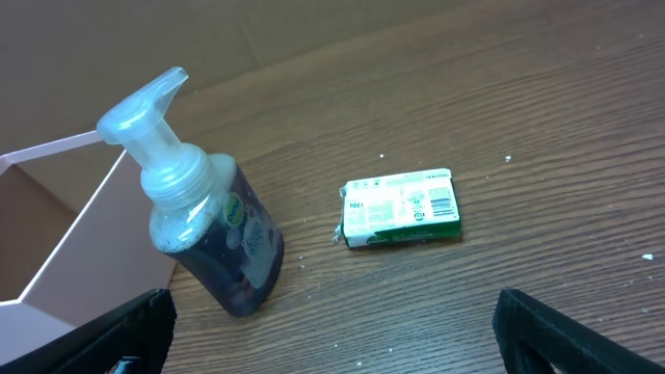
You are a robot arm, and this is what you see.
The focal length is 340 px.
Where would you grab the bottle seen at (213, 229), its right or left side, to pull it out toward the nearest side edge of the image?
Left.
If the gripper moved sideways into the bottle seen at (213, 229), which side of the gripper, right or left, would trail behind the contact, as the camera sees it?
Right.
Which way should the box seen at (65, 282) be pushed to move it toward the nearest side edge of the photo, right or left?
Left.
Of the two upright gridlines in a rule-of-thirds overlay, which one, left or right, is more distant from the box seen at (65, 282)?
Right.
